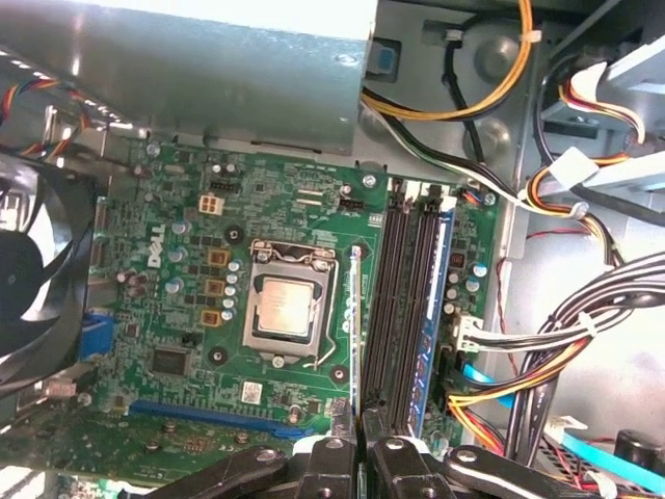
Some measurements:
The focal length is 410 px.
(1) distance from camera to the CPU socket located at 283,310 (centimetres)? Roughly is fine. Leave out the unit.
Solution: 25
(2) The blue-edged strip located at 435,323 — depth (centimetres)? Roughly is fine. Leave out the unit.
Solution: 22
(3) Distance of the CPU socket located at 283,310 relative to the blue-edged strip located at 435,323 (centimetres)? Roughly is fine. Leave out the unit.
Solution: 9
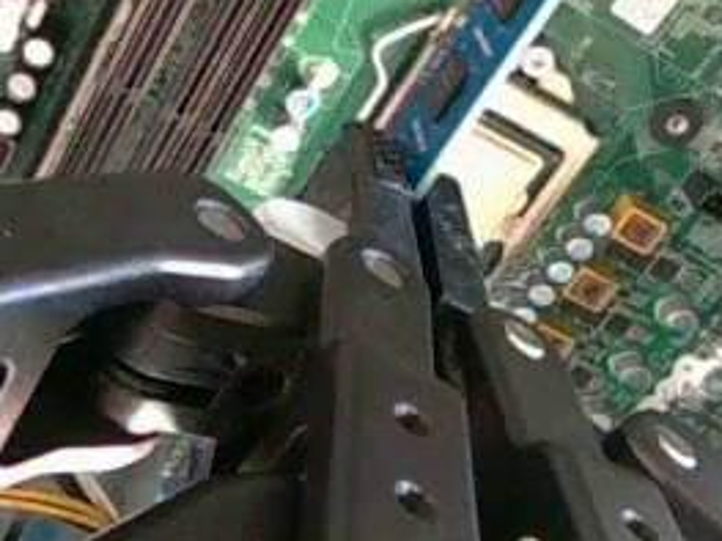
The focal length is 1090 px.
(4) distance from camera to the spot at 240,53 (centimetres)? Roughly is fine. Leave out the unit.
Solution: 23
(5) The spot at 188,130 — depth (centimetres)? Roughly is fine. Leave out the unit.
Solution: 24
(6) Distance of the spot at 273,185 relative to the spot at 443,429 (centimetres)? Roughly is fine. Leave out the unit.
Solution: 16
